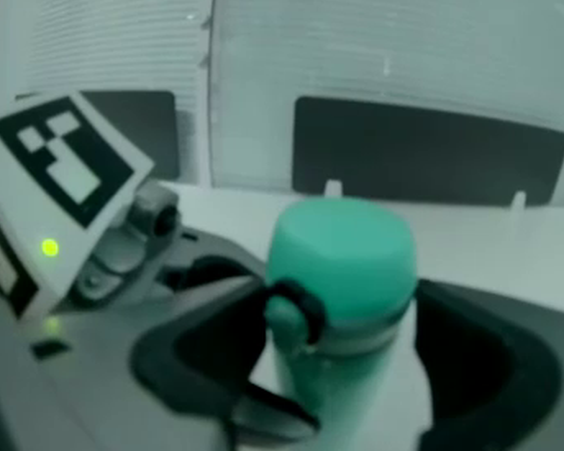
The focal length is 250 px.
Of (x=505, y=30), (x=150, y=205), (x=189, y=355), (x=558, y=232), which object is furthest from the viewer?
(x=558, y=232)

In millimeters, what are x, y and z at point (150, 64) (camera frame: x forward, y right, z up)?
(552, -377, 401)

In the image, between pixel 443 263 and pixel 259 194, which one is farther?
pixel 259 194

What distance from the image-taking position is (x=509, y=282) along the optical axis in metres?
0.325

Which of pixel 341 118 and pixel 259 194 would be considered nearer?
pixel 341 118

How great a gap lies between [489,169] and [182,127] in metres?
0.832

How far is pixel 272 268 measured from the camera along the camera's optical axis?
0.316ft

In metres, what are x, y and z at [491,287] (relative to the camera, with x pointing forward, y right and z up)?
(0.326, 0.333, -0.124)

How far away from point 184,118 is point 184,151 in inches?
3.50

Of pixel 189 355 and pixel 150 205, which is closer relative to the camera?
pixel 189 355

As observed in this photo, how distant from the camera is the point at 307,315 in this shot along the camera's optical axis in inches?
3.22

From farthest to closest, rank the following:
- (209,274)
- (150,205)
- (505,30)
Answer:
1. (505,30)
2. (209,274)
3. (150,205)

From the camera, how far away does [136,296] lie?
10.6 cm

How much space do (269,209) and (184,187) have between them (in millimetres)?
261

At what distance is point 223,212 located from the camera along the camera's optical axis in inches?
22.40

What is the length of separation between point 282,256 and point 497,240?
0.576m

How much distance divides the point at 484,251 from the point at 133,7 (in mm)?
1055

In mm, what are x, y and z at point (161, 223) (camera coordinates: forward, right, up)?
(127, -62, -1)

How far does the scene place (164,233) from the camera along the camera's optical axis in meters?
0.130

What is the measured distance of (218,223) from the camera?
0.528 m

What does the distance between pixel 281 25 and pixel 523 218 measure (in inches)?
32.46

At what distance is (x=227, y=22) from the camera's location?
47.0 centimetres

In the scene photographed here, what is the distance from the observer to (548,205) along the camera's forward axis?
519 millimetres
